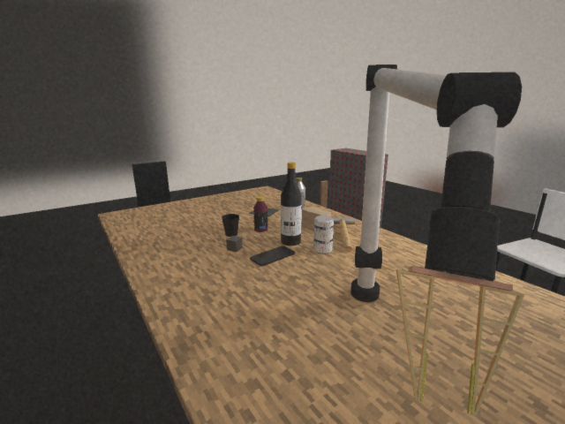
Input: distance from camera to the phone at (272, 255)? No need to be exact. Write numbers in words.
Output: one hundred nine centimetres
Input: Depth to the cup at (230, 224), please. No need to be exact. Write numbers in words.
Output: one hundred twenty-five centimetres
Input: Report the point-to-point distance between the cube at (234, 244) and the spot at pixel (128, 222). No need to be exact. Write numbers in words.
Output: sixty centimetres
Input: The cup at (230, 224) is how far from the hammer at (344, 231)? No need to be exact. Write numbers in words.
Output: forty-four centimetres
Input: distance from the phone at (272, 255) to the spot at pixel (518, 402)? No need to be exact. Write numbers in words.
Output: seventy-two centimetres
